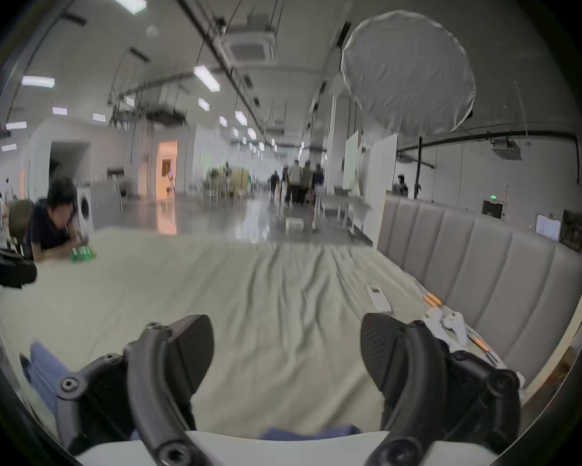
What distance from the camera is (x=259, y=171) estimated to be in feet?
24.43

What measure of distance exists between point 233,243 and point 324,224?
11.237 ft

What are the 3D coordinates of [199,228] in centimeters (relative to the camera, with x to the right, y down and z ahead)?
(-169.3, -9.0, 313.5)

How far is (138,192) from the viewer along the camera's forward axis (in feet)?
18.34

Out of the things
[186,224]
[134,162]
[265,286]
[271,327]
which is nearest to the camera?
[271,327]

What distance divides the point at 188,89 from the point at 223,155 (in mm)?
3353

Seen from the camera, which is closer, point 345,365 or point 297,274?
point 345,365

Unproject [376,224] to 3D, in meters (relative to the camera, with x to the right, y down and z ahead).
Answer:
(1.417, -0.145, 2.857)

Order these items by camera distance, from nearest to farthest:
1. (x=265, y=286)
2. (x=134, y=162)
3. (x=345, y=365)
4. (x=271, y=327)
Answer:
(x=345, y=365), (x=271, y=327), (x=265, y=286), (x=134, y=162)

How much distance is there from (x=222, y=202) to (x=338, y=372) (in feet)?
20.03

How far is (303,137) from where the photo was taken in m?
7.35

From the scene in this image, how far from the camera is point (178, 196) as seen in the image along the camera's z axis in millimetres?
6309

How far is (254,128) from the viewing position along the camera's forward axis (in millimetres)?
7049

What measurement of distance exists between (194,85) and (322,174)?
6.18 metres

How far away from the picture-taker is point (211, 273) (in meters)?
0.63

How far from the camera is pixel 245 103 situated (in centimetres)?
536.1

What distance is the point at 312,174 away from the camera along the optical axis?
659.4 cm

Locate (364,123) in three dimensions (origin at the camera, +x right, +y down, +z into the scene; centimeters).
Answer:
(276.6, -410.0, 575.2)

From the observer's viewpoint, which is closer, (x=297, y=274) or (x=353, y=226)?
(x=297, y=274)

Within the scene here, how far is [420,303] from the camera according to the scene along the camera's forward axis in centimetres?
52.4

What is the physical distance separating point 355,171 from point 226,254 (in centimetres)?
369.6

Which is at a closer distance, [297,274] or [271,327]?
[271,327]

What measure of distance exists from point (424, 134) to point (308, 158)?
6.88 metres
